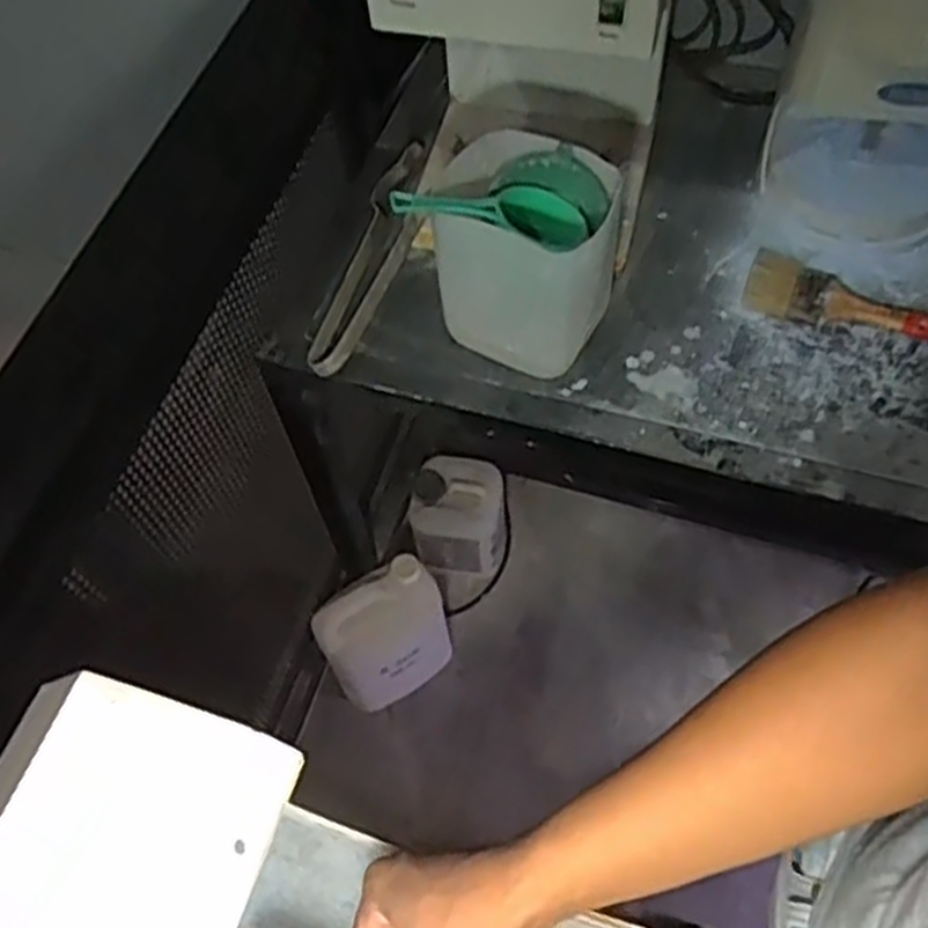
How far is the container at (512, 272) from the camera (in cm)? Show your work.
Opposite edges: (526, 131), (526, 374)
Physical size ≈ 23.3 cm
Apparent size = 374 - 131 = 243 px
Focal length ≈ 920 px
Depth = focal length · physical size / apparent size = 920 · 23.3 / 243 = 88.2 cm
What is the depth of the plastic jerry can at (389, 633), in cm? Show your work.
Opposite edges: (328, 665), (442, 596)
Physical size ≈ 19.9 cm
Apparent size = √((442 - 328)² + (665 - 596)²) = 133 px
Depth = focal length · physical size / apparent size = 920 · 19.9 / 133 = 137.7 cm
